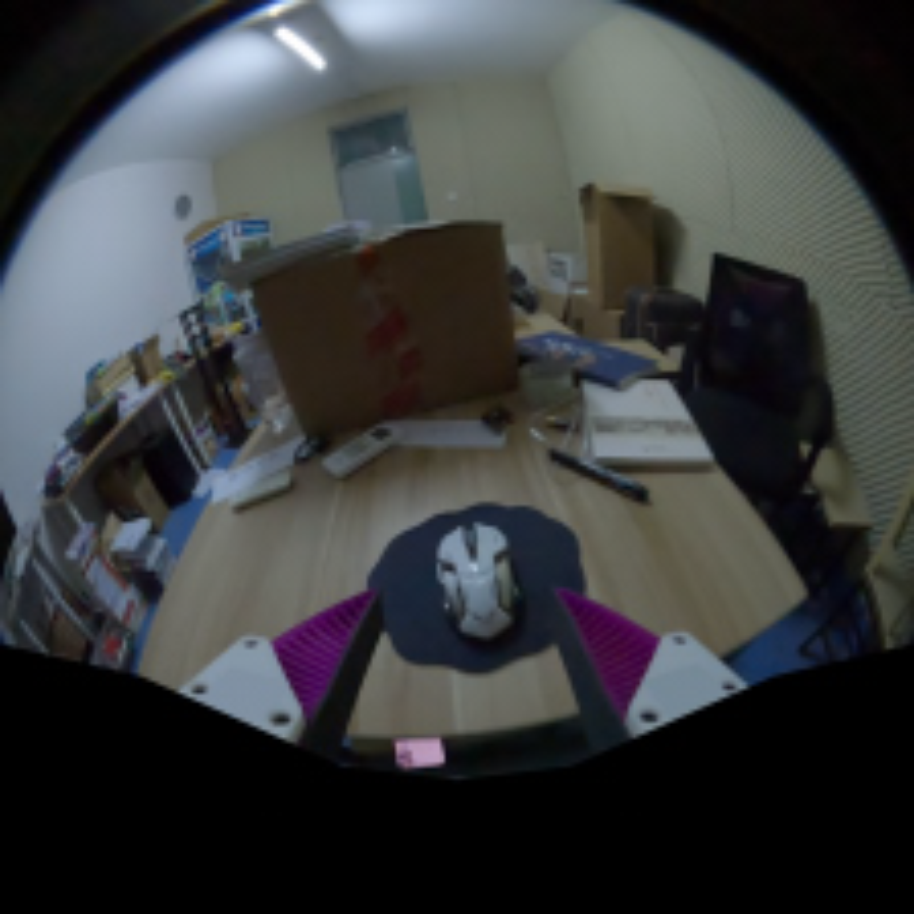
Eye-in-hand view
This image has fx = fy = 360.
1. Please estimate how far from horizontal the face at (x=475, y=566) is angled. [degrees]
5°.
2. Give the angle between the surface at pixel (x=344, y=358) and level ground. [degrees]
90°.
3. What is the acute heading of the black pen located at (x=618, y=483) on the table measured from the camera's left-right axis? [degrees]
49°.
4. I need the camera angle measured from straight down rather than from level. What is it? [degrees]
54°.
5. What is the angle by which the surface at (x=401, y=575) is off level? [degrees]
1°.
